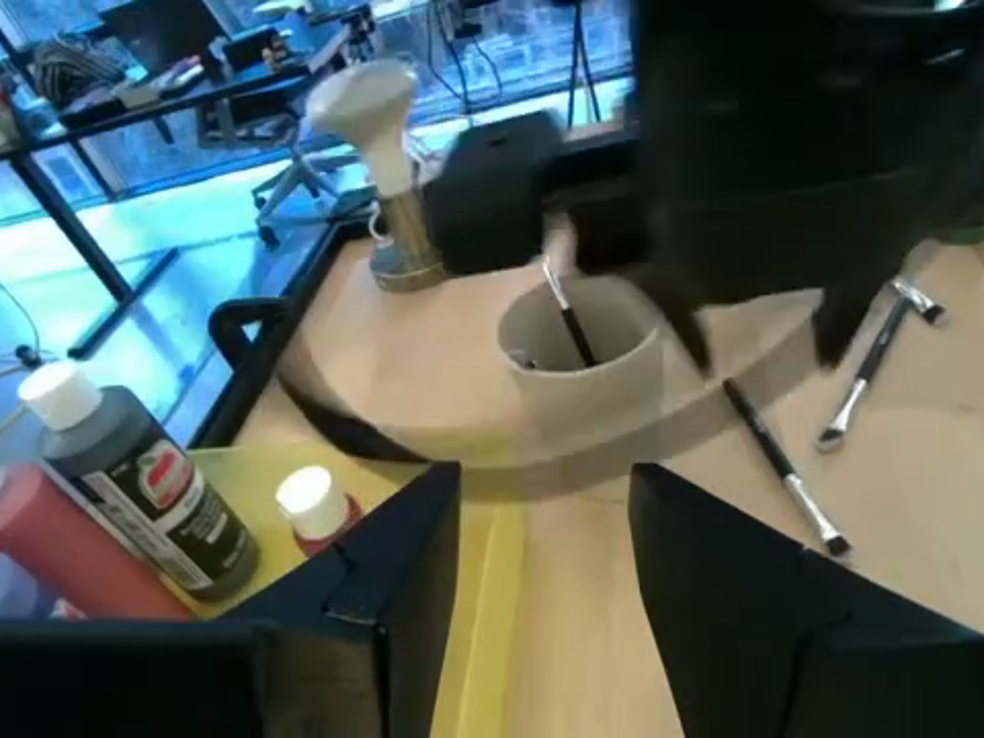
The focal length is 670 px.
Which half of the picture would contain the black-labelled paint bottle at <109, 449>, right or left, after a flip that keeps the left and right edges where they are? Left.
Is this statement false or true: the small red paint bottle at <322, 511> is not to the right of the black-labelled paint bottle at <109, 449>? False.
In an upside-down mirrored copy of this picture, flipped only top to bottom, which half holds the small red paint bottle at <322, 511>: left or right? Left.
